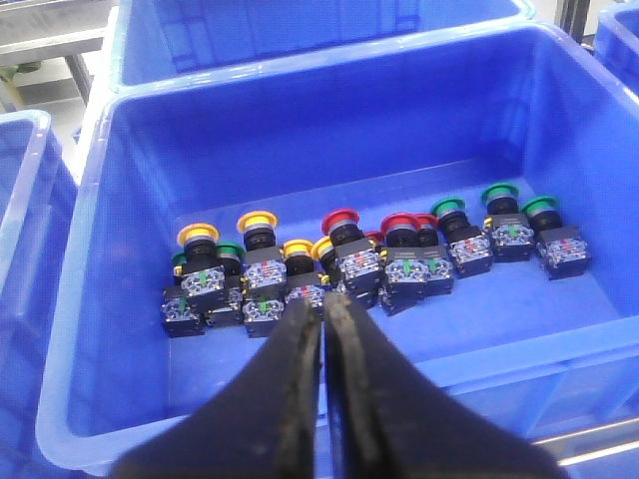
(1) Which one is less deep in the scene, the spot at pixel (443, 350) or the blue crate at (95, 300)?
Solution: the blue crate at (95, 300)
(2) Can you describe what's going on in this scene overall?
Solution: A camera looks down into a blue plastic bin with a group of small black parts on its floor, each with a coloured round top in yellow, red or green. Other blue bins sit around it, and a dark, blurry gripper reaches in from the bottom of the view. Much of the bin's floor is empty.
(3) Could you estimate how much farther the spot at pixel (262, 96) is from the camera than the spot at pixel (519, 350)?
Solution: roughly 212 millimetres
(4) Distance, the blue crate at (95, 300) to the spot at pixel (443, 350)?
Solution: roughly 282 millimetres
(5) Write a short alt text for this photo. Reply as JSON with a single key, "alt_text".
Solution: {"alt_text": "A blue plastic bin holding a cluster of small black parts with yellow, red and green round tops, with a blurry dark gripper in the foreground."}
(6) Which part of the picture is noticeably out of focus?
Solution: The dark gripper at the bottom
